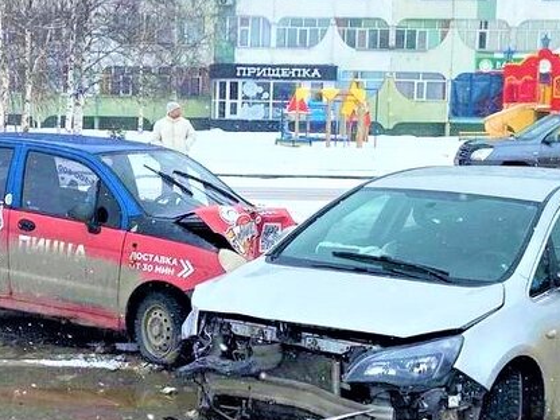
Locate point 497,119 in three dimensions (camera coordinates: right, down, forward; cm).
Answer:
(689, -291, 3918)

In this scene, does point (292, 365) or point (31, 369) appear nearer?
point (292, 365)

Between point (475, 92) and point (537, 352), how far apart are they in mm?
60107

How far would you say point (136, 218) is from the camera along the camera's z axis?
8670 mm

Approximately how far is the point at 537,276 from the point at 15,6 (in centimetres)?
3384

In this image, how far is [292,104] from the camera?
43172 millimetres

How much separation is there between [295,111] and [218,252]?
33647mm

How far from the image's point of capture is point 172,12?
48728 millimetres

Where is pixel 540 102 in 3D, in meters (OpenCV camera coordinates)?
(8.75, -3.63, 41.65)

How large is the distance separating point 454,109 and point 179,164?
189 feet

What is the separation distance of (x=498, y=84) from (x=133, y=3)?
89.2 feet

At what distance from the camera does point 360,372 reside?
5.46m

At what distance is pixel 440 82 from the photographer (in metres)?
67.0

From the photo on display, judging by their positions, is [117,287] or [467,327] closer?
[467,327]

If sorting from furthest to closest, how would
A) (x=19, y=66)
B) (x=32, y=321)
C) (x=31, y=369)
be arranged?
1. (x=19, y=66)
2. (x=32, y=321)
3. (x=31, y=369)

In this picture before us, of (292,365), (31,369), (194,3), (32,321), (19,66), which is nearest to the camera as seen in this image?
(292,365)

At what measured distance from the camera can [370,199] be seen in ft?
23.8

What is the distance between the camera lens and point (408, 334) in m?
5.52

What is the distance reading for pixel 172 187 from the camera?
930 centimetres

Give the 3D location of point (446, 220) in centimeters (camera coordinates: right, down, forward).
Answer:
(93, 6, 686)

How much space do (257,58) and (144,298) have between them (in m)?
58.2

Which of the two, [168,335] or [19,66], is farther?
[19,66]

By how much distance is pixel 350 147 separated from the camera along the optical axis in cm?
4269
